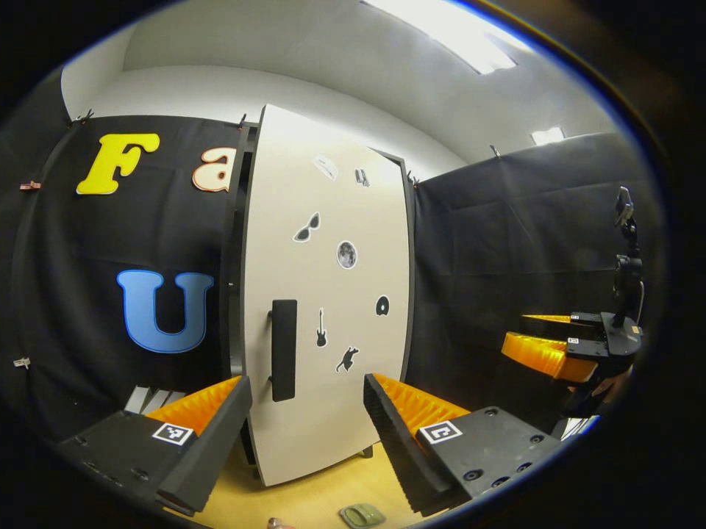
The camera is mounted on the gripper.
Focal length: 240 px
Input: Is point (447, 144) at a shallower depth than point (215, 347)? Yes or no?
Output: no
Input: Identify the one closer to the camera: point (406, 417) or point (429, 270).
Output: point (406, 417)
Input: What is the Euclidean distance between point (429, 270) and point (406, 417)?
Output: approx. 47.5 inches
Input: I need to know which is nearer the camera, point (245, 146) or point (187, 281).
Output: point (245, 146)
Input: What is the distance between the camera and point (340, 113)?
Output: approx. 50.3 inches
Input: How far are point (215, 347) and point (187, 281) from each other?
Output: approx. 10.7 inches
